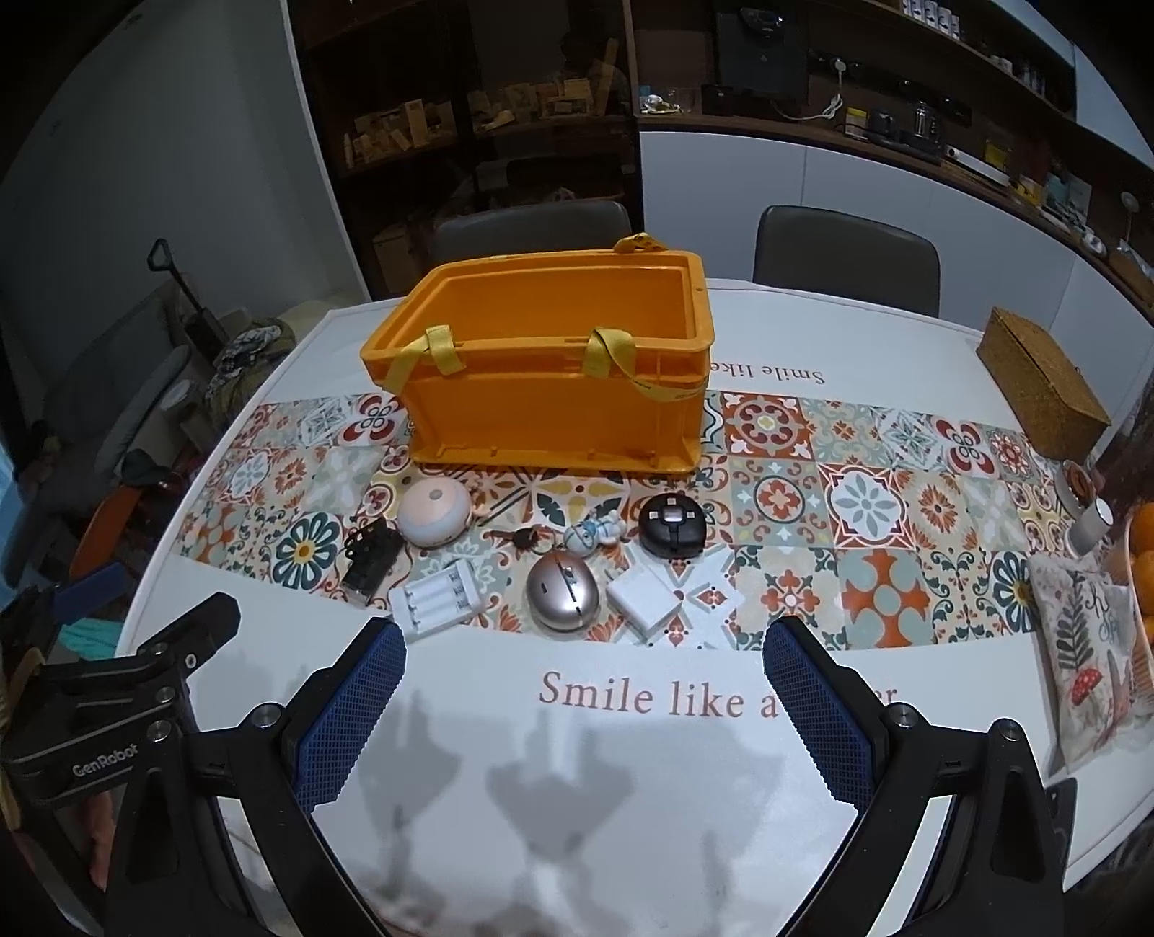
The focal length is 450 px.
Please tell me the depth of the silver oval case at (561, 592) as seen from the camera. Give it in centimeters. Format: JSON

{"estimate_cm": 31.3}

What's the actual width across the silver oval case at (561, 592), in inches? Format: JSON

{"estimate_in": 2.1}

